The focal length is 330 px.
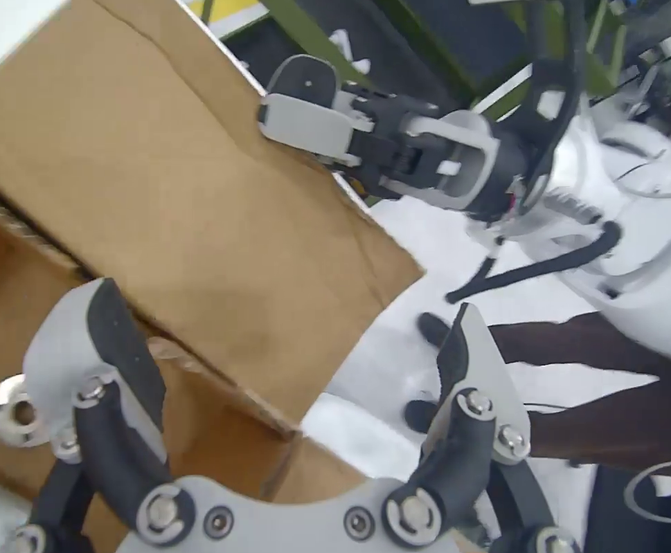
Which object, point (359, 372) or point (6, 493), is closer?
point (6, 493)

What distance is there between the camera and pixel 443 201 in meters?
0.197

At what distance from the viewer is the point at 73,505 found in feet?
0.204

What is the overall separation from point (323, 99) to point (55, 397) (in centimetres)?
17.7

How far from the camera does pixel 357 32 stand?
0.854 metres

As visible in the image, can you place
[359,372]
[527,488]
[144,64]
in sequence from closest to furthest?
[527,488] → [144,64] → [359,372]

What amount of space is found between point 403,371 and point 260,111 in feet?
3.843

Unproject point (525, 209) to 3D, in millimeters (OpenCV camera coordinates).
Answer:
(117, -41, 218)

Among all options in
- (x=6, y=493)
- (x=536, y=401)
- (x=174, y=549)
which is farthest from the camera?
(x=536, y=401)

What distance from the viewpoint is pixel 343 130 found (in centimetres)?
16.4

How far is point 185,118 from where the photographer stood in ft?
0.527

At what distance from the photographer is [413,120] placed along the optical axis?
0.553 feet

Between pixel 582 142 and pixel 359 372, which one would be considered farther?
pixel 359 372

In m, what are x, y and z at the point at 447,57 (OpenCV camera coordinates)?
(0.310, -0.608, 0.958)

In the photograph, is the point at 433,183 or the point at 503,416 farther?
the point at 433,183

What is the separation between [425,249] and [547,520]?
55.20 inches

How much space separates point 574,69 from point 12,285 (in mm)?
399

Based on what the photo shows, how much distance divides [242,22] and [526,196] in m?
1.389

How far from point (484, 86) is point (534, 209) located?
38.67 inches

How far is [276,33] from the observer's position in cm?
110.6

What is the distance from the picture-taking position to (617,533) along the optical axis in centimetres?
139.0

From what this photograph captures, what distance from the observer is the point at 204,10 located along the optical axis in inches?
31.01

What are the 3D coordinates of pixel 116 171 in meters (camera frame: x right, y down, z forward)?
(-0.107, -0.052, 0.151)
